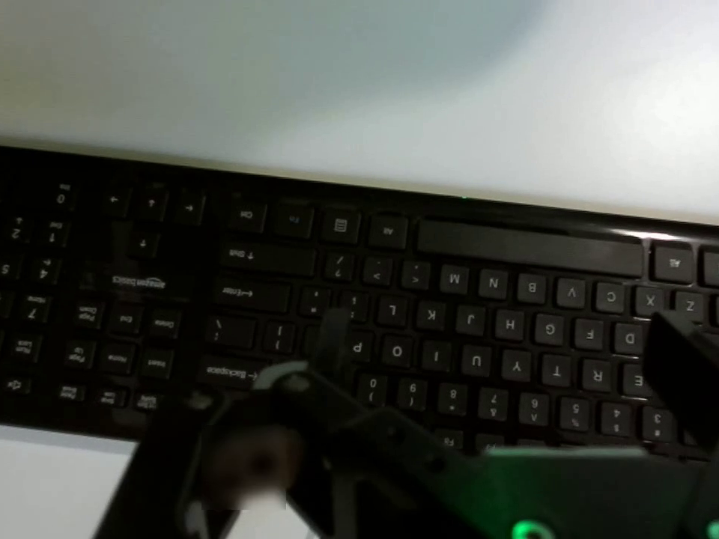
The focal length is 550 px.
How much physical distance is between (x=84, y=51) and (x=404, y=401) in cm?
26.1

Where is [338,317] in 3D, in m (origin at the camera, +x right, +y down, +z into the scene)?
(-0.006, 0.013, 0.152)

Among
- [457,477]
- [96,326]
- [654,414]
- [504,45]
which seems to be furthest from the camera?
[504,45]

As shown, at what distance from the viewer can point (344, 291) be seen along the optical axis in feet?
0.88

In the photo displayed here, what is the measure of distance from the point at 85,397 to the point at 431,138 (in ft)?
0.70

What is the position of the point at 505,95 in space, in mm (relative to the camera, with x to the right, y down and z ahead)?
(80, -95, 296)

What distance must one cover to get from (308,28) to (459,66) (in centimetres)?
8.8

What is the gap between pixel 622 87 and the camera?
0.29m

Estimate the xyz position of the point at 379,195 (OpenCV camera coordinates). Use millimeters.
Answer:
(10, -38, 280)

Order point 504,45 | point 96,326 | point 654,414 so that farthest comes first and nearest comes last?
point 504,45 → point 96,326 → point 654,414

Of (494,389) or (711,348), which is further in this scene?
(494,389)

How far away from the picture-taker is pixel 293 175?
0.972 feet

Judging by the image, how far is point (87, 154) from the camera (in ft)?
1.00

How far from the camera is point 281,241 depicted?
0.28 meters

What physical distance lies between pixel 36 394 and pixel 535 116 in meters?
0.29

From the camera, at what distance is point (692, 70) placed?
0.950ft

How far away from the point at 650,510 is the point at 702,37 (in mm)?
305

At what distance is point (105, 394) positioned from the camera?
10.44 inches

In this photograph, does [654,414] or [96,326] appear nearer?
[654,414]

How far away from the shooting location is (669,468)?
0.09 metres

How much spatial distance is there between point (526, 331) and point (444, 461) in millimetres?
188

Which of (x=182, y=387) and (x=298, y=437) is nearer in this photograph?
(x=298, y=437)

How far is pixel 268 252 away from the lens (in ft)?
0.90
